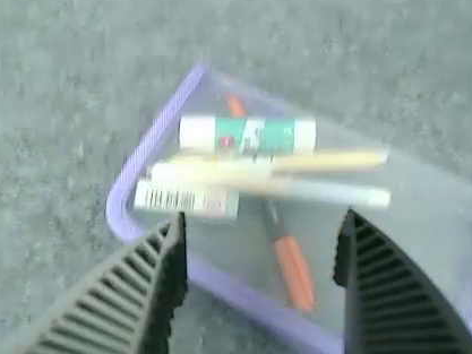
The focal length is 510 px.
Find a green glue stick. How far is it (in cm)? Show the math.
Pixel: (203, 134)
Edges: (179, 133), (315, 136)
Apparent size = sqrt((315 - 179)**2 + (136 - 133)**2) = 136 px
Actual size ~ 8.2 cm
Depth = focal length * actual size / apparent size = 510 * 8.2 / 136 = 30.8 cm
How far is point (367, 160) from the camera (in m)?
0.321
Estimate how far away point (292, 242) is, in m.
0.296
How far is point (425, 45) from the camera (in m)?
0.397
